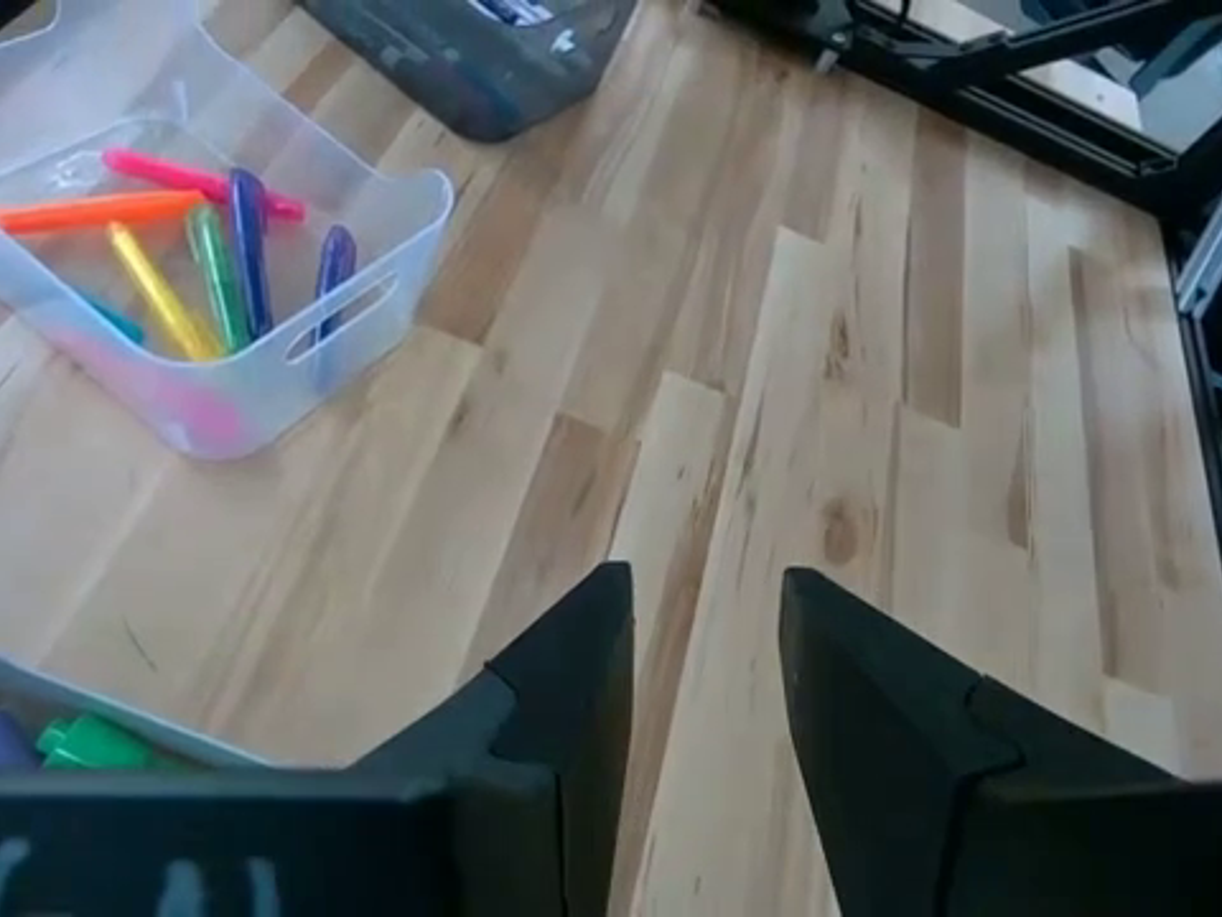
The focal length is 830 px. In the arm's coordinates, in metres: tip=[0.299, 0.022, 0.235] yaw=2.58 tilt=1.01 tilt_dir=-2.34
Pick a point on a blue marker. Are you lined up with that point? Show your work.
Blue marker: pixel (248, 194)
Where the gripper would land if lowered vertically: (476, 888)
Offset right in the picture ~ -0.146 m
Offset up in the picture ~ 0.273 m
Picture right, in the arm's axes = (cos(yaw), sin(yaw)) = (cos(2.58), sin(2.58)) = (-0.846, 0.533)
Picture up, in the arm's axes = (-sin(yaw), cos(yaw)) = (-0.533, -0.846)
Move = offset right * picture right + offset up * picture up = -0.146 * (-0.846, 0.533) + 0.273 * (-0.533, -0.846) = (-0.022, -0.309) m
Goal = tip + move = (0.299, 0.022) + (-0.022, -0.309) = (0.277, -0.287) m
Distance to move = sqrt((-0.022)**2 + (-0.309)**2) = 0.310 m
Lined up (within 0.02 m)? 0.310 >= 0.02, so no
